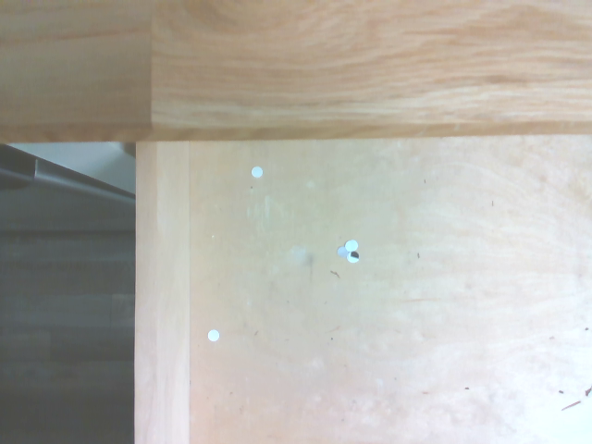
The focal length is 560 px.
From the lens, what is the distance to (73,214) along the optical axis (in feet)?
4.036

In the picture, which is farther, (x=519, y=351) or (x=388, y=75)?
(x=519, y=351)

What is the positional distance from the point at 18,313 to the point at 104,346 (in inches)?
7.87

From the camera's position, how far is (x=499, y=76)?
0.684 ft

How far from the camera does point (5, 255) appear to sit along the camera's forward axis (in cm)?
122.9

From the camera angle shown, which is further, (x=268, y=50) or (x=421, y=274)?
(x=421, y=274)

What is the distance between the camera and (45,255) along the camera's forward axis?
122.8cm

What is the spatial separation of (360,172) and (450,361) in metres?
0.144

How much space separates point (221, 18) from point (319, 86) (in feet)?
0.146

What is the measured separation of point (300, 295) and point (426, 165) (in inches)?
5.00

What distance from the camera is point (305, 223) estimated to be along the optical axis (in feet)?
1.287

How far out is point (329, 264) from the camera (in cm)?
39.1

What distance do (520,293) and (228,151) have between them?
0.225 meters

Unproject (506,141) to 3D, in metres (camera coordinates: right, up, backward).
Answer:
(0.145, 0.052, -0.391)

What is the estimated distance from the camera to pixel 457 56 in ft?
0.686

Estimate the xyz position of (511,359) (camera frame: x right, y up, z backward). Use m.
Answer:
(0.147, -0.098, -0.387)

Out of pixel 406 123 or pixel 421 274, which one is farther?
pixel 421 274

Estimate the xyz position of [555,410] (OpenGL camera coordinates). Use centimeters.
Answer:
(17.6, -13.2, -38.6)

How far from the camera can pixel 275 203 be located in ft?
1.288

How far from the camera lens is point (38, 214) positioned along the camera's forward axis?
123.4 cm

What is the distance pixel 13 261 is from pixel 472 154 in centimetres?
112.3
